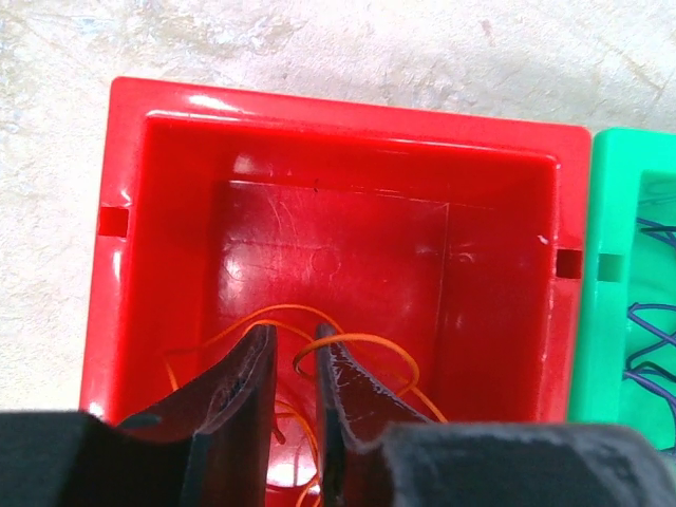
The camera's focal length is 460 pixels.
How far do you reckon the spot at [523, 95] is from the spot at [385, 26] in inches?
About 2.6 inches
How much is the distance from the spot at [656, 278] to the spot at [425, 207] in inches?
About 4.1 inches
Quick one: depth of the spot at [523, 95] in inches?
About 7.7 inches
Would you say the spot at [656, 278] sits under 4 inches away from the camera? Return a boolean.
False
